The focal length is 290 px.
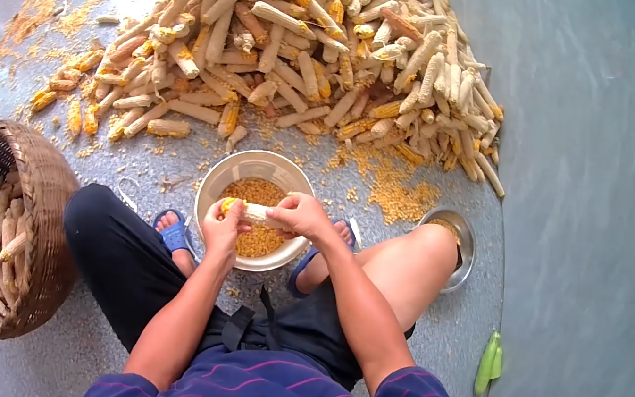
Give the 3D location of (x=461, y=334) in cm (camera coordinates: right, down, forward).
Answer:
(60.8, 52.1, 98.2)

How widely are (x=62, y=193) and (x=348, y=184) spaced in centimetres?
78.3

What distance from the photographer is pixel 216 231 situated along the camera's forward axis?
484mm

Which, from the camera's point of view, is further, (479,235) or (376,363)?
(479,235)

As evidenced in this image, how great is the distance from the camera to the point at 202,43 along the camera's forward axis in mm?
658

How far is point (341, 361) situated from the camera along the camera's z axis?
1.456 feet

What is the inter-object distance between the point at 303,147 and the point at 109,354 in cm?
90.6

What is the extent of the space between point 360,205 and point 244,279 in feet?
1.378

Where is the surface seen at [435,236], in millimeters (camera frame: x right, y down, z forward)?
(197, 59, 452)

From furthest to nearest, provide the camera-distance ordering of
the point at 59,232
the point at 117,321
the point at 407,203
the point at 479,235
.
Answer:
the point at 479,235 → the point at 407,203 → the point at 59,232 → the point at 117,321

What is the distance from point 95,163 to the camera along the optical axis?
0.708 metres

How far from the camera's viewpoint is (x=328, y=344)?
461mm

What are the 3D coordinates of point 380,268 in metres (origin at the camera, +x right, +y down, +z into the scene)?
(0.108, 0.115, 0.472)

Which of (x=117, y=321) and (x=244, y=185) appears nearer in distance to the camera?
(x=117, y=321)

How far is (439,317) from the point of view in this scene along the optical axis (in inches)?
37.64

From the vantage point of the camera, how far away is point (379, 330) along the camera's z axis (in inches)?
15.05

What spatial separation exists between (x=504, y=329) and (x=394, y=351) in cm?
105.9

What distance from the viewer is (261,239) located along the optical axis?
761mm

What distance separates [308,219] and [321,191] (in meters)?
0.389

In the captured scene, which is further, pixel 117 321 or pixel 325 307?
pixel 325 307

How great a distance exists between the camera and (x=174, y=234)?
0.685 meters

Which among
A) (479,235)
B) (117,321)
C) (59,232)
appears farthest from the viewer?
(479,235)

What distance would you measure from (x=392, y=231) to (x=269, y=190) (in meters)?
0.428
